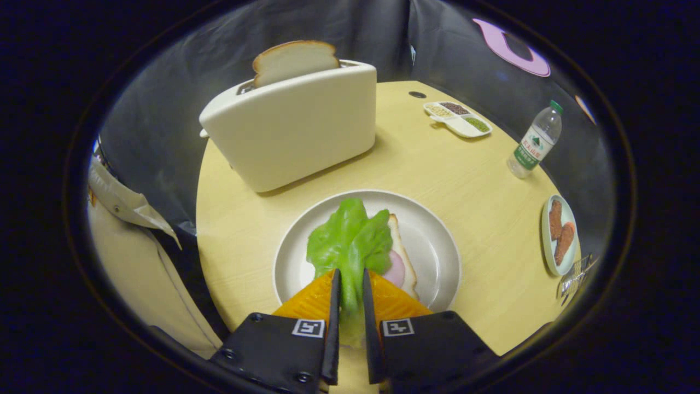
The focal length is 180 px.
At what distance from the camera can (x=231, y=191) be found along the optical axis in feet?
0.854

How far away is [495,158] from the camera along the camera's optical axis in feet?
0.925

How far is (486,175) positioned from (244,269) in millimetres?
428

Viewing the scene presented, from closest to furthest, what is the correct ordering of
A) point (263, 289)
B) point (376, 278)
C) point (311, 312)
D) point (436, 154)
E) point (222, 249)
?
point (311, 312) → point (376, 278) → point (263, 289) → point (222, 249) → point (436, 154)

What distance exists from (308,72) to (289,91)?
0.034 metres

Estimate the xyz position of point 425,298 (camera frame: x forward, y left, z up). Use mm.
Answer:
(161, -78, -119)

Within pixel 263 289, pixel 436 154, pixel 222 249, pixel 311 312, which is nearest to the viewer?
pixel 311 312

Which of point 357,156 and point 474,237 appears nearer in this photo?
point 474,237

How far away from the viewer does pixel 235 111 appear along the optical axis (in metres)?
0.115

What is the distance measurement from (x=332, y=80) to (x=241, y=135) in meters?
0.109

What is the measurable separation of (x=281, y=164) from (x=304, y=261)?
136mm

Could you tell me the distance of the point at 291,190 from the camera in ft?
0.827

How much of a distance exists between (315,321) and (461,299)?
19.6 centimetres

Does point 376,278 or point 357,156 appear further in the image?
point 357,156

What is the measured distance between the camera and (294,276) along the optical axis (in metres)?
0.176

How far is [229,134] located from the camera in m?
0.132

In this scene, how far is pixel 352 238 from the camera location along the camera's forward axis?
144 millimetres

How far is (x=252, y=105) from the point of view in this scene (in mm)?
119

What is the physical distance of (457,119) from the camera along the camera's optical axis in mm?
321

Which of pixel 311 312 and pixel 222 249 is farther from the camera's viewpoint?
pixel 222 249

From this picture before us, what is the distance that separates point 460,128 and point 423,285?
1.163 ft

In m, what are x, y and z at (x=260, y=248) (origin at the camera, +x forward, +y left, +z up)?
(0.209, 0.126, -0.067)

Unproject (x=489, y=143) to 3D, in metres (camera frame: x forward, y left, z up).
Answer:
(0.306, -0.311, 0.160)
